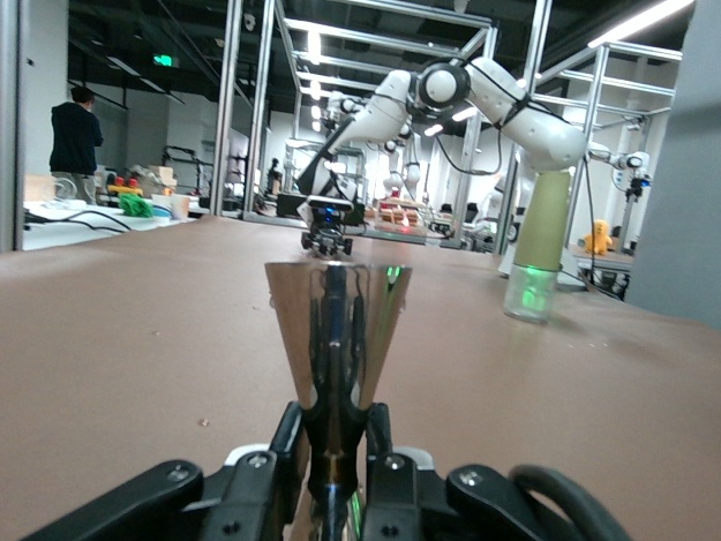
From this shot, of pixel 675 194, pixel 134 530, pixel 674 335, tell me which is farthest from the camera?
pixel 675 194

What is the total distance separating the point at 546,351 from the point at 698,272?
1406 millimetres

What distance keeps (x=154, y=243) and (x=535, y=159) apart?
855mm

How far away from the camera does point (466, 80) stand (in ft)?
2.926

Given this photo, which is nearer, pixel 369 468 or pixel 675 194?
pixel 369 468

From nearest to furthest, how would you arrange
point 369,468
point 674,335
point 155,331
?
point 369,468 < point 155,331 < point 674,335

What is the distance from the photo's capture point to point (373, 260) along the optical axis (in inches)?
46.38

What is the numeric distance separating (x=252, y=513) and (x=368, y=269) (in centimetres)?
6.3

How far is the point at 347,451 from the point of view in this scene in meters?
0.135

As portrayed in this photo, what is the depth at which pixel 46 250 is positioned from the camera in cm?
72.4

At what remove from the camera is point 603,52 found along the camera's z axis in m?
2.391

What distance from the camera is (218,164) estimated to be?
5.657ft

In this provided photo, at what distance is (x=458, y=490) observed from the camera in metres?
0.105

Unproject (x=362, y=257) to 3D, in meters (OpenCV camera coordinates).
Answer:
(0.006, -0.033, 1.180)

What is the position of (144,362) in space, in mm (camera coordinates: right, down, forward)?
(-172, 74, 356)

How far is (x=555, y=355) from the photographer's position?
1.735 ft

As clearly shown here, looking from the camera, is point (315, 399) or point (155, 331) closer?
point (315, 399)

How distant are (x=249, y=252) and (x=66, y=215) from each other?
1.981ft

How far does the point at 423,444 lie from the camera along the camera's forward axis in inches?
11.43

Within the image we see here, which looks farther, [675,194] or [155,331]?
[675,194]

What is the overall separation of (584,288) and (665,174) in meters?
1.023

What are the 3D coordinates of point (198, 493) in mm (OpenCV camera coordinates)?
(-40, 55, 110)

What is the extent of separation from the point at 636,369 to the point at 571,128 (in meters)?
0.622
